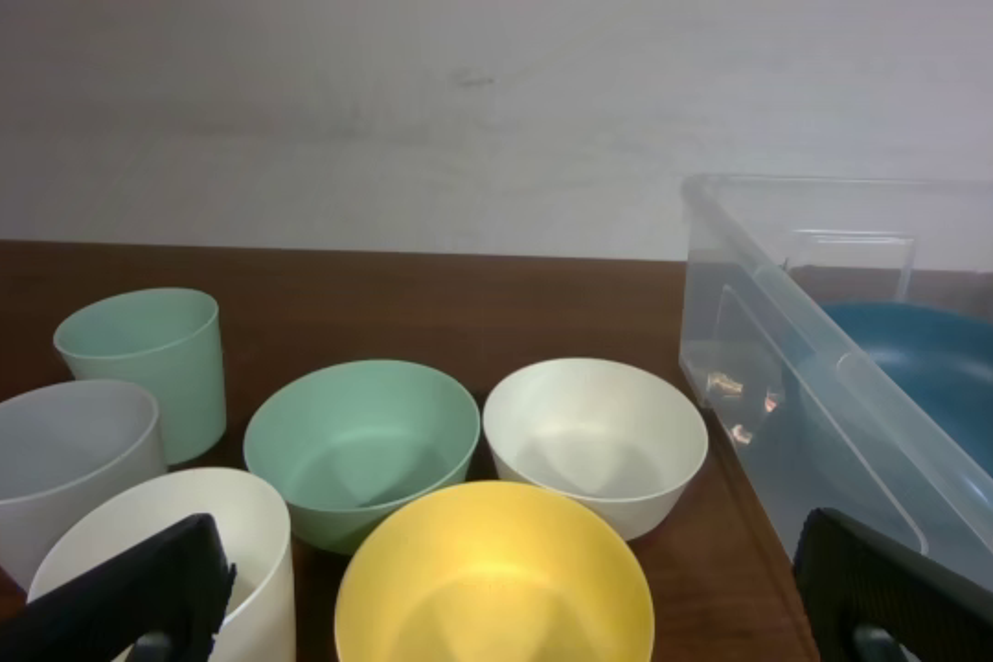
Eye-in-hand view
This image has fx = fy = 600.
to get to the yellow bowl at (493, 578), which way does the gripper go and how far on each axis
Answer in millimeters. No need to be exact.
11 to the left, then 157 down, then 132 forward
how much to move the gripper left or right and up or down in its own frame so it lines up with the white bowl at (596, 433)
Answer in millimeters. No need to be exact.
50 to the right, then 151 down
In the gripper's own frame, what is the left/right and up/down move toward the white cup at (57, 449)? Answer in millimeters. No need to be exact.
214 to the left, then 97 down
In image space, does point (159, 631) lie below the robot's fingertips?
yes
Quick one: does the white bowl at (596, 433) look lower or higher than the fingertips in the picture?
higher
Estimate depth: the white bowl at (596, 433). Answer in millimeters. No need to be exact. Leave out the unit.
379
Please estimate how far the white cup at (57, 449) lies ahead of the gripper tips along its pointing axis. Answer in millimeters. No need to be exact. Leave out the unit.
151
